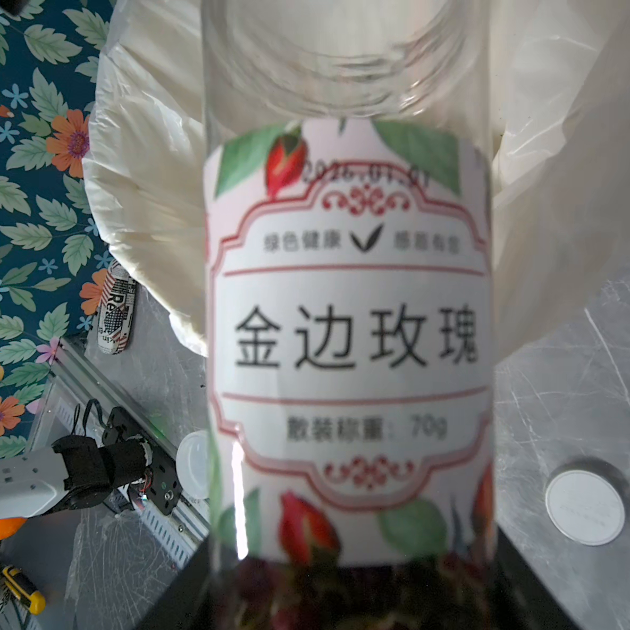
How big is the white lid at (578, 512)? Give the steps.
Real size ~ 6.4 cm
Endpoints: (560, 531), (609, 482)
Size in pixels = sqrt((609 - 560)**2 + (531 - 482)**2) = 69 px
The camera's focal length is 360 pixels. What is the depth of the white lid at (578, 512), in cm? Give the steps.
Distance = focal length * real size / size in pixels = 360 * 6.4 / 69 = 33.4 cm
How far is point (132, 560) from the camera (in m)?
0.596
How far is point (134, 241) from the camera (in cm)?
18.7
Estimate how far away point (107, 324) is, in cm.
60.8
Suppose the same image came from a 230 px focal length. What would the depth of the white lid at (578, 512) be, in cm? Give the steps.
Distance = focal length * real size / size in pixels = 230 * 6.4 / 69 = 21.3 cm
